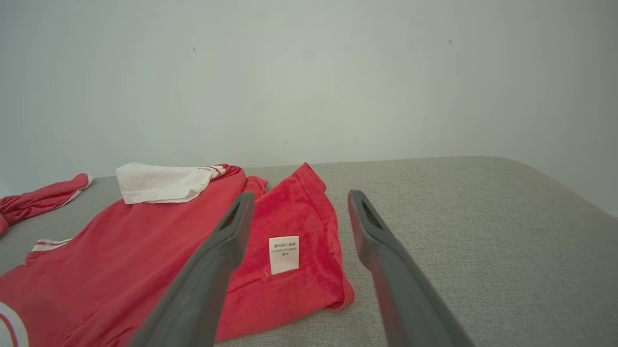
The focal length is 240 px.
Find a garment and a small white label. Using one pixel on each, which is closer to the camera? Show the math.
Garment: at (155, 184), depth ≈ 33.9 cm
Small white label: at (282, 245), depth ≈ 21.0 cm
Depths: 21.0 < 33.9
Answer: small white label
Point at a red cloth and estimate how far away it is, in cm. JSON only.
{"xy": [84, 290], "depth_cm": 23.4}
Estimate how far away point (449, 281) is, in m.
0.210
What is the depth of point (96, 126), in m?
0.671
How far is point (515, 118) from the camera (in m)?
0.533
